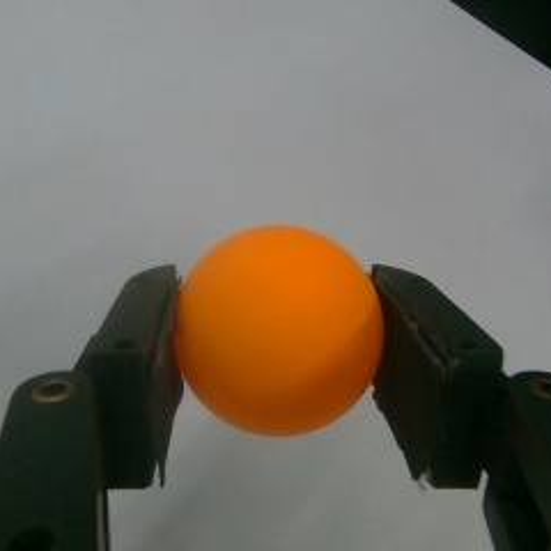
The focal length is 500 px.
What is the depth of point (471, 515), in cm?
17.8
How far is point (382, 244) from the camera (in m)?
0.24
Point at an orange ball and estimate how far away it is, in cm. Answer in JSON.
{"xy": [281, 320], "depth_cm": 7.3}
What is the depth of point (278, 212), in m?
0.24
